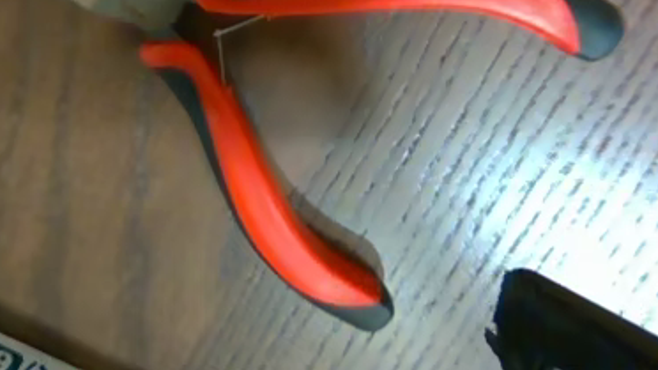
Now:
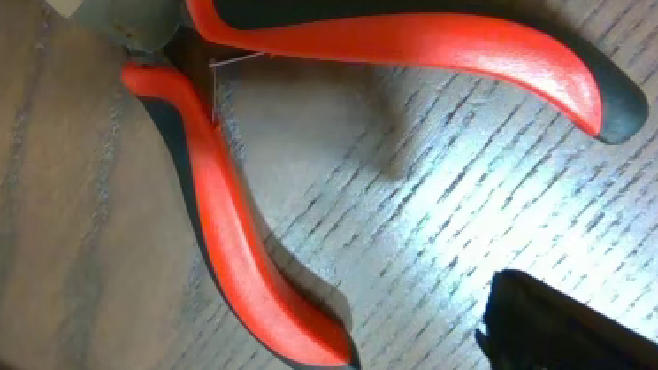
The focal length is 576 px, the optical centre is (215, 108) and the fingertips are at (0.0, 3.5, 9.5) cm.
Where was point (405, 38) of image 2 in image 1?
out of view
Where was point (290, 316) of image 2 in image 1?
[323, 267]
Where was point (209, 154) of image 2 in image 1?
[224, 116]
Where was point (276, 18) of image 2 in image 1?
out of view
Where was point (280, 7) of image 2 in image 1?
out of view
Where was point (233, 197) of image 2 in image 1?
[254, 157]
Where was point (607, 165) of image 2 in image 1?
[604, 88]
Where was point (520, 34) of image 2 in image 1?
out of view
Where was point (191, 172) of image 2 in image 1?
[211, 136]
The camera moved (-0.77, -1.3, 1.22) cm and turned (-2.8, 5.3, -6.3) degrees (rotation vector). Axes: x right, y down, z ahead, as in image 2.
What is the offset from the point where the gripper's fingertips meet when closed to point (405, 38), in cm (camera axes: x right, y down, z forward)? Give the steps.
Same point in image 1: out of view, so can't triangulate
Depth by eye ≈ 9.1 cm
Right of the camera = (x − centre x) × depth ÷ focal length = (405 − 215) × 9.1 ÷ 576 = 3.0 cm
Down from the camera = (y − centre y) × depth ÷ focal length = (38 − 108) × 9.1 ÷ 576 = -1.1 cm
Offset = (right, down, depth) − fingertips = (3.0, -1.1, 9.1) − (0.0, 3.5, 9.5) = (3.0, -4.6, -0.4) cm
Between the fingers? no
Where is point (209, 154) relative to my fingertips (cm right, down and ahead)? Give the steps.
Same point in image 1: (224, 116)
Lens distortion: small
Without the rotation = (224, 116) rotated by (2.8, -5.3, 6.3) degrees = (171, 86)
Parallax in y = 86 − 154 = -68 px
Pixels from centre = 86 − 108 = -22 px
Depth = (focal length × move down − pixels from centre × move ahead) ÷ parallax = (576 × (-1.3) − (-22) × 1.22) ÷ (-68) = (-748.8 − (-26.84)) ÷ (-68) = -721.96 ÷ (-68) = 10.6 cm
Right of the camera = (x − centre x) × depth ÷ focal length = (209 − 215) × 10.6 ÷ 576 = -0.1 cm
Down from the camera = (y − centre y) × depth ÷ focal length = (154 − 108) × 10.6 ÷ 576 = 0.8 cm
Offset = (right, down, depth) − fingertips = (-0.1, 0.8, 10.6) − (0.0, 3.5, 9.5) = (-0.1, -2.7, 1.1) cm
Between the fingers? no
